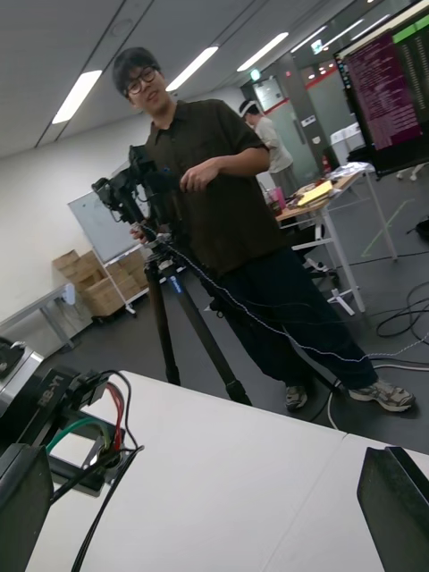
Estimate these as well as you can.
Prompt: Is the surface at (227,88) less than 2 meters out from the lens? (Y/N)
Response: N.

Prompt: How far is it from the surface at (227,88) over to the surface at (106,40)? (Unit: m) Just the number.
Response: 2.30

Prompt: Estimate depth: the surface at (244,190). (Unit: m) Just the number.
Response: 1.42

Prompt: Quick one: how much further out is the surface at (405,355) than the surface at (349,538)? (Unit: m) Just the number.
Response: 1.26

